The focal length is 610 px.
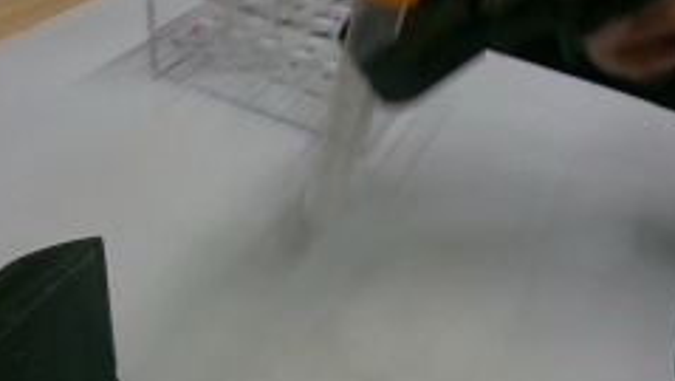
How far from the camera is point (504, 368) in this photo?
0.268 metres

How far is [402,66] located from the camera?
0.208m

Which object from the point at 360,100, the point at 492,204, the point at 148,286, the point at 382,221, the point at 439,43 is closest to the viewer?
the point at 439,43

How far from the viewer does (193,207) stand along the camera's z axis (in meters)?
0.321

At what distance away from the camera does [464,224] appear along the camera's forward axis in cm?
34.2

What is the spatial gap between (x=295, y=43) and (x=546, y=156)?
17.9cm

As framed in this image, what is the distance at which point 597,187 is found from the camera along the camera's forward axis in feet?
1.273

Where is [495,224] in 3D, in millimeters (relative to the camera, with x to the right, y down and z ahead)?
(89, 20, 346)

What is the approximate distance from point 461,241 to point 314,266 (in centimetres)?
8.4

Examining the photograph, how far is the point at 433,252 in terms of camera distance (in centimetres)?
32.0

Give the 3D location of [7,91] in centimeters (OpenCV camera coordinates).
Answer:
(-20.2, -6.0, 37.9)

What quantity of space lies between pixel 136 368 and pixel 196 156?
0.145 m

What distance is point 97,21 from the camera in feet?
1.532

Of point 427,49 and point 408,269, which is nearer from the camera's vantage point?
point 427,49

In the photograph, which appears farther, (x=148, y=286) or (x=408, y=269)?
(x=408, y=269)

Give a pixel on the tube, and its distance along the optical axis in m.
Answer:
(354, 103), 0.228 m

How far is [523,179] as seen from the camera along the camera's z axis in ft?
1.259

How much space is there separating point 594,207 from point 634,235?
28mm
